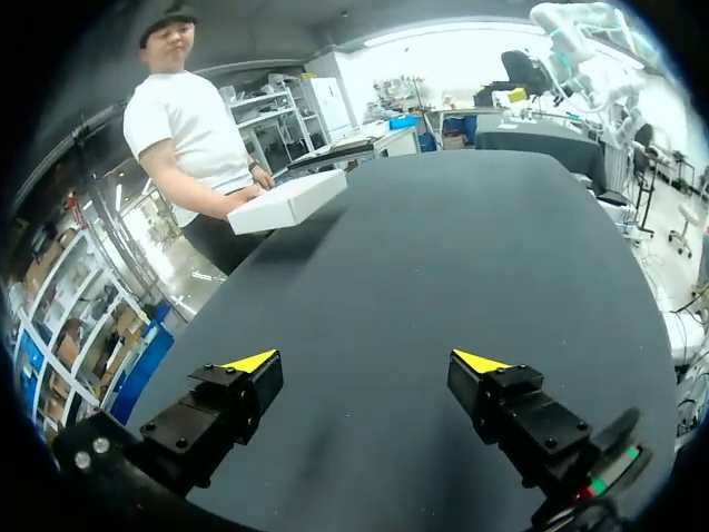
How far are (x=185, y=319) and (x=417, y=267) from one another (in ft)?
7.67

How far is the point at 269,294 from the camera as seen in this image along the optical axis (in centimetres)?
34.6

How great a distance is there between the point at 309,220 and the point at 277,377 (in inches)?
18.06

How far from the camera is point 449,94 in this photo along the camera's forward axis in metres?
3.18

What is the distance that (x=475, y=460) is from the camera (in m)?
0.10

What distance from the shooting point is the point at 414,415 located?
0.497 ft

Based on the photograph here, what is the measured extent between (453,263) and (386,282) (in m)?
0.09

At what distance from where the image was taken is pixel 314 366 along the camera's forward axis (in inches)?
8.64

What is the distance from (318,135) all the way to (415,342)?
3909mm

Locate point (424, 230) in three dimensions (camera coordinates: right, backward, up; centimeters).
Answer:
(10.7, -34.6, 5.4)

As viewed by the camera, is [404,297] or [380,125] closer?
[404,297]

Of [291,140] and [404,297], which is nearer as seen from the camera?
[404,297]

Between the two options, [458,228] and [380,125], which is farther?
[380,125]

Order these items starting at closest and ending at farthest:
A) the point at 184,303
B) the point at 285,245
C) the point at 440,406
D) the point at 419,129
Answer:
the point at 440,406
the point at 285,245
the point at 184,303
the point at 419,129

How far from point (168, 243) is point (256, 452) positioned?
4299 millimetres

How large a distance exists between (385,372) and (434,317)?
0.07m

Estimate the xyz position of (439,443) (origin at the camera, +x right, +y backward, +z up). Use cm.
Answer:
(6.0, -12.6, -12.9)

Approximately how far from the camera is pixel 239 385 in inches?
2.77

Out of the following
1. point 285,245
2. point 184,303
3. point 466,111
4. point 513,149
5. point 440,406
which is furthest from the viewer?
point 466,111

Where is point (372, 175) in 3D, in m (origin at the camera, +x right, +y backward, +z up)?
(0.052, -0.669, 0.273)

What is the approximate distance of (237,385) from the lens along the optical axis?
0.07m

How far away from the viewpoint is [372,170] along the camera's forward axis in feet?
2.35

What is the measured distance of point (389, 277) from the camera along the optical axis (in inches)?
11.40
